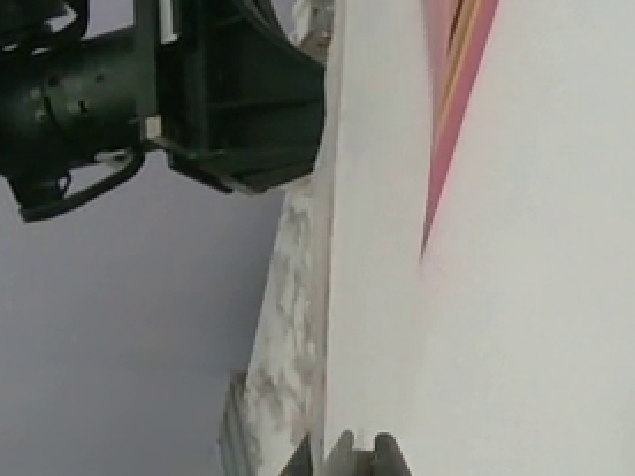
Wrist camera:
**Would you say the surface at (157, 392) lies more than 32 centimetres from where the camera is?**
yes

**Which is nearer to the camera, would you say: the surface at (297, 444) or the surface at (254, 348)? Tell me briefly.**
Closer: the surface at (297, 444)

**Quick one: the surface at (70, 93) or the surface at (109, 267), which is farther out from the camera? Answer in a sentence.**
I'd go with the surface at (109, 267).

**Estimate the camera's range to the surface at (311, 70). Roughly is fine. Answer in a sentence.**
The depth is 40 centimetres.

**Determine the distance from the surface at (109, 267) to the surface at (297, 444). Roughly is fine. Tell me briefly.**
Estimated: 28 centimetres.

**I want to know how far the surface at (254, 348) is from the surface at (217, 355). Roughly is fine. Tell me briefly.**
Straight line: 7 centimetres.

